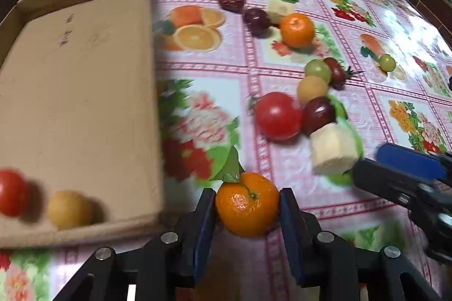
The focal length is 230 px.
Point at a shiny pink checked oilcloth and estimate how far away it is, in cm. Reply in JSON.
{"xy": [287, 160], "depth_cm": 15.2}
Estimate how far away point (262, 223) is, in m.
0.11
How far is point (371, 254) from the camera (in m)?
0.07
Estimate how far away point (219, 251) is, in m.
0.11
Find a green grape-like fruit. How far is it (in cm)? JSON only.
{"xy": [317, 70], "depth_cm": 18.1}
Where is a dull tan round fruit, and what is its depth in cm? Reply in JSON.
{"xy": [69, 209], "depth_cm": 8.6}
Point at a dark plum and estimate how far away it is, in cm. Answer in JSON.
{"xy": [319, 115], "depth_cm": 14.4}
